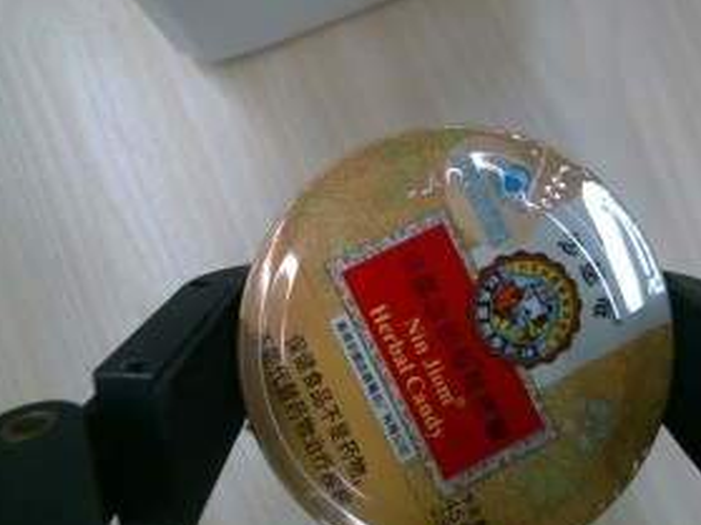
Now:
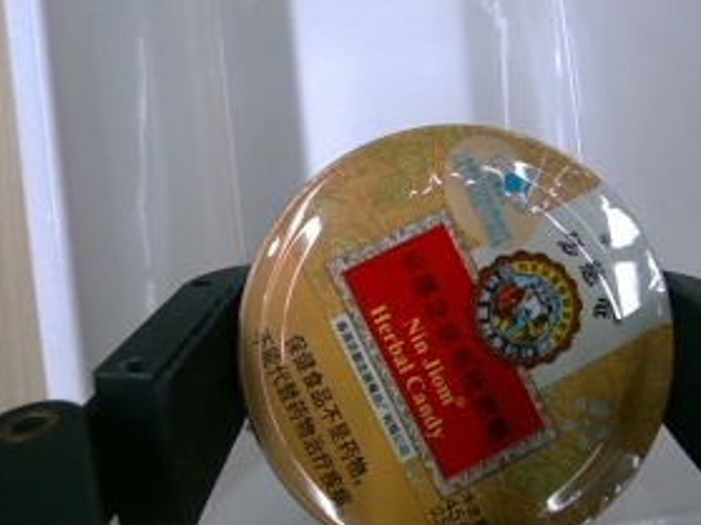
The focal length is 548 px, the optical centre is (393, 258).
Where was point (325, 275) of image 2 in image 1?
moved
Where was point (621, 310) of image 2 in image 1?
moved
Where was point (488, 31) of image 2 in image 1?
out of view
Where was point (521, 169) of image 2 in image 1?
moved
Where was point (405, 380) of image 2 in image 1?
moved
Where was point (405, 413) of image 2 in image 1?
moved
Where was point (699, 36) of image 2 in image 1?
out of view
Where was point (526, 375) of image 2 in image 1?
moved
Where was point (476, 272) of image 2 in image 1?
moved
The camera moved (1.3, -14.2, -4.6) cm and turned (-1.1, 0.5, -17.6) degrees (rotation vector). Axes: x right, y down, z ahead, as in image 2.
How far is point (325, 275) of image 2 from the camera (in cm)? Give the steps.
Same point in image 1: it moved, so can't triangulate
Depth: about 8.0 cm
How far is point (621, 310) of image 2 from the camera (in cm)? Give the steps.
Same point in image 1: it moved, so can't triangulate
Depth: about 8.2 cm
